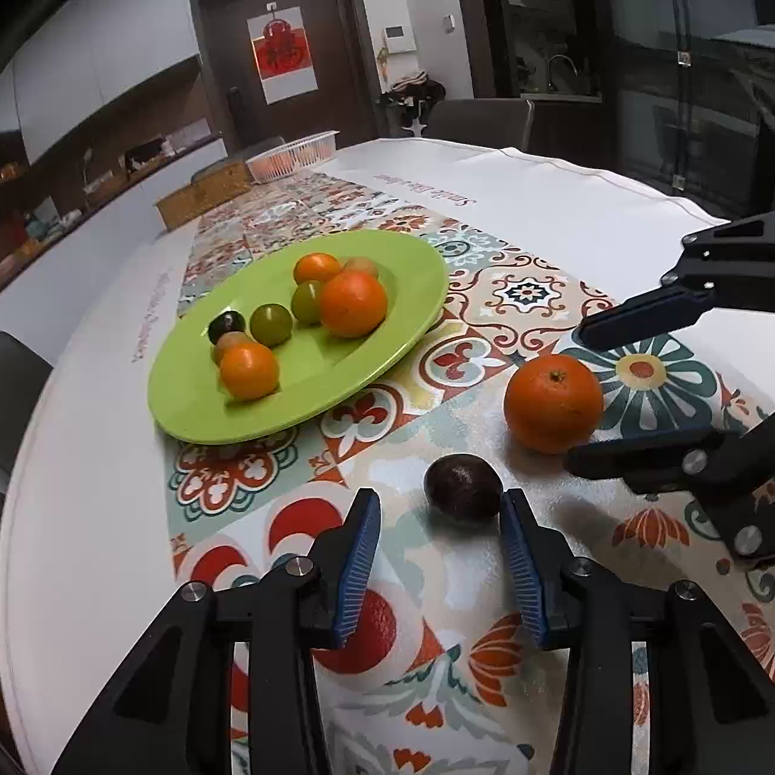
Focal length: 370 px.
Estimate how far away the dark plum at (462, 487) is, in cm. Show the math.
True size ≈ 2.4 cm
Endpoints: (461, 522), (465, 453)
Size in pixels = sqrt((465 - 461)^2 + (522 - 453)^2) = 69 px
Depth = focal length * true size / size in pixels = 370 * 2.4 / 69 = 12.9 cm
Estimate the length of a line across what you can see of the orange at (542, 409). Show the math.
True size ≈ 3.9 cm
Endpoints: (508, 429), (597, 379)
Size in pixels = sqrt((597 - 508)^2 + (429 - 379)^2) = 102 px
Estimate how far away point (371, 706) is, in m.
0.090
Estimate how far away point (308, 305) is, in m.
0.209
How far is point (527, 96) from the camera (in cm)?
150.0
